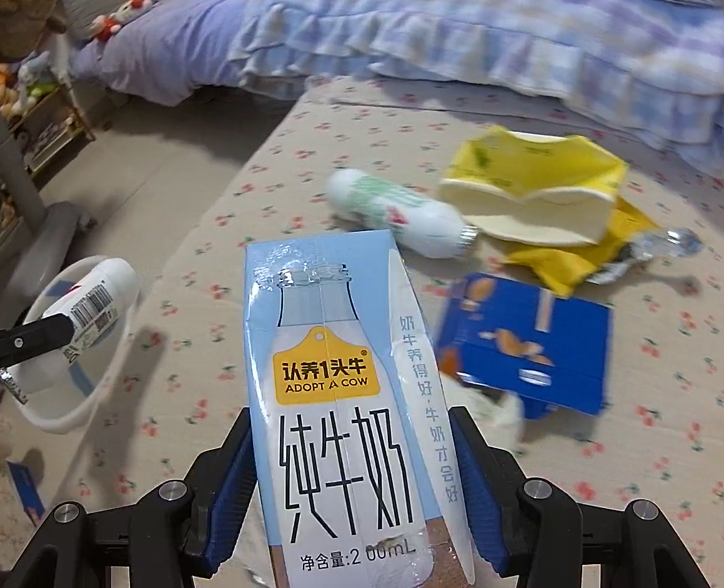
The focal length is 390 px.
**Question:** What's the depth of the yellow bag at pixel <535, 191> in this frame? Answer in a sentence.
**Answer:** The distance between the lens and the yellow bag at pixel <535, 191> is 233 mm.

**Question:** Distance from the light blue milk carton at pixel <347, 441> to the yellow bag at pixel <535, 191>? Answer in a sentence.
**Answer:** The actual distance between the yellow bag at pixel <535, 191> and the light blue milk carton at pixel <347, 441> is close to 215 mm.

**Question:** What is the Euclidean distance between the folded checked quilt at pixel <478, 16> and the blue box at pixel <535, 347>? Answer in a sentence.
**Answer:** A straight line from the folded checked quilt at pixel <478, 16> to the blue box at pixel <535, 347> would be 296 mm long.

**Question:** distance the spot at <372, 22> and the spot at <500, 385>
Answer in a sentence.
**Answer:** A string stretched from the spot at <372, 22> to the spot at <500, 385> would measure 380 mm.

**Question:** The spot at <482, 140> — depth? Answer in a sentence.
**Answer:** The distance between the lens and the spot at <482, 140> is 242 mm.

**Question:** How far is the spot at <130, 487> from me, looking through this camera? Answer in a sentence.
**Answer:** Along the camera's viewing axis, the spot at <130, 487> is 199 mm out.

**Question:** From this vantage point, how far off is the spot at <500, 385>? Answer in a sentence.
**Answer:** Along the camera's viewing axis, the spot at <500, 385> is 181 mm out.

